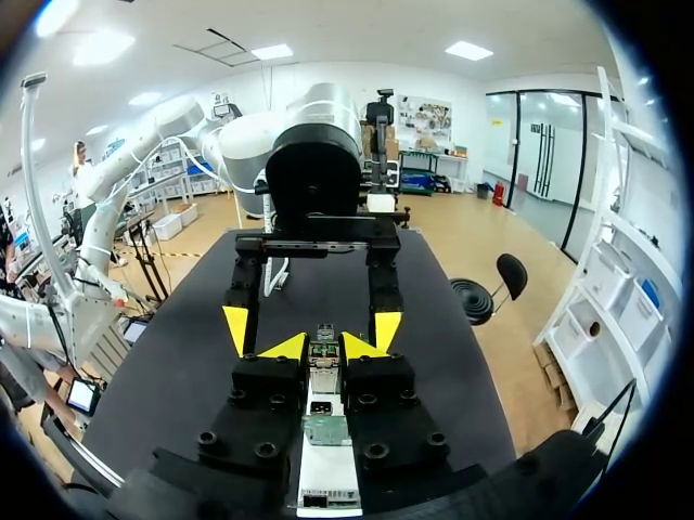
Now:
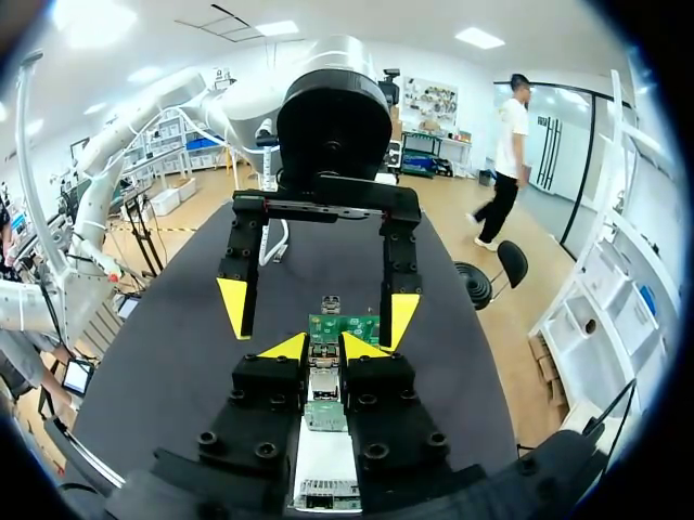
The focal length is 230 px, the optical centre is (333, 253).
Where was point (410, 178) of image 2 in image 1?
[409, 197]
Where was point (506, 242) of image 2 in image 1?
[505, 254]
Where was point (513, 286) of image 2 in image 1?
[514, 298]
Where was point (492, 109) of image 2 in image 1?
[486, 122]
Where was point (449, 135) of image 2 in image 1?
[445, 151]
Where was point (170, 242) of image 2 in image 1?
[174, 267]
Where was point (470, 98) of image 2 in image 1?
[463, 111]
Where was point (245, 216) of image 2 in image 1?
[246, 254]
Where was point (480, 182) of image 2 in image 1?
[479, 196]
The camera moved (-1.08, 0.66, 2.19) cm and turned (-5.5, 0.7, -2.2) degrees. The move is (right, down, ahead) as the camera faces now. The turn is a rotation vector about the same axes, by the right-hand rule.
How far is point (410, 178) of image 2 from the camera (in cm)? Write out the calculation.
Same point in image 1: (409, 197)
Lens distortion: too large to triangulate
Depth by eye ≈ 344.0 cm
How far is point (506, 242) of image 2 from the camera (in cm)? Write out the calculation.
Same point in image 1: (505, 254)
Lens distortion: too large to triangulate
Depth by eye ≈ 90.9 cm
